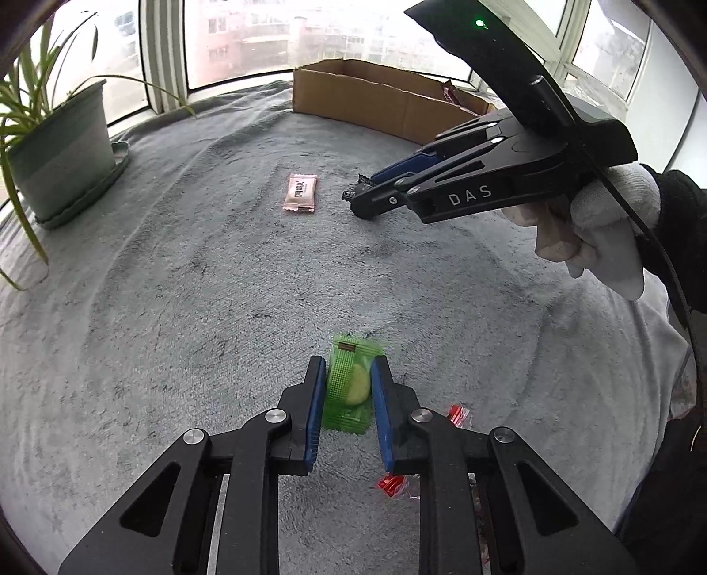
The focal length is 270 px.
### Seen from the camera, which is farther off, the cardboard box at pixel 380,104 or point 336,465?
the cardboard box at pixel 380,104

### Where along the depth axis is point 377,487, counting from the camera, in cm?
About 9.7 cm.

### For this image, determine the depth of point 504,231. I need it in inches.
8.1 in or so.

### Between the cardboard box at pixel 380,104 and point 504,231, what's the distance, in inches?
Estimated: 7.4 in.

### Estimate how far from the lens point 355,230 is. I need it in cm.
Around 17.8 cm.

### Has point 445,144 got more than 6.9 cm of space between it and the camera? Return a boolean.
True

